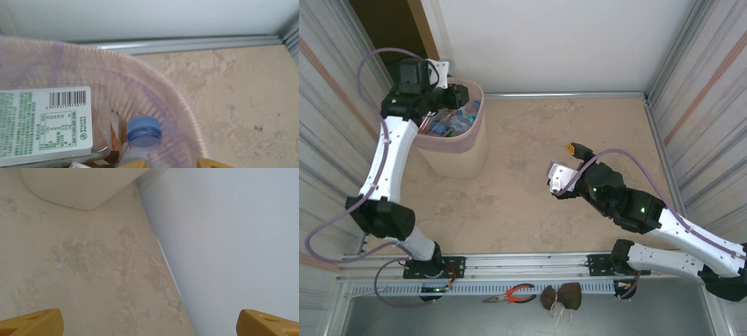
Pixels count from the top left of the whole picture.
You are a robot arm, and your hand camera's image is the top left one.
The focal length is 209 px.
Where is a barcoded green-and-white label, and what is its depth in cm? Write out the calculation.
Location: (45, 126)
Opposite edges: (43, 88), (46, 164)
Size in the image = sqrt((46 - 43)^2 + (164 - 88)^2) = 76 px
Actual size ≈ 5.7 cm
Distance from the camera = focal length * actual size / size in the image = 209 * 5.7 / 76 = 15.7 cm
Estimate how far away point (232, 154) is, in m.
0.502
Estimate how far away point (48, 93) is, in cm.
16.0
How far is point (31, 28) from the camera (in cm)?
49.4
